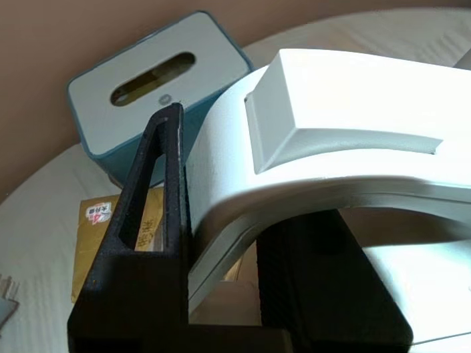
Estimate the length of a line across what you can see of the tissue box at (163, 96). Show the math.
Real size ~ 17.0 cm
Opposite edges: (82, 143), (242, 52)
Size in the image = sqrt((242 - 82)**2 + (143 - 52)**2) = 184 px
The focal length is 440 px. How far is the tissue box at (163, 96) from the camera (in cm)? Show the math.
Depth = focal length * real size / size in the image = 440 * 17.0 / 184 = 40.7 cm
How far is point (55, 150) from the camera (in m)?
0.518
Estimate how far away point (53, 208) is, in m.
0.509
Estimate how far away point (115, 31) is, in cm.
44.0
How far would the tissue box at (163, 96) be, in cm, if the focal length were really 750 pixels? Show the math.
Depth = focal length * real size / size in the image = 750 * 17.0 / 184 = 69.3 cm
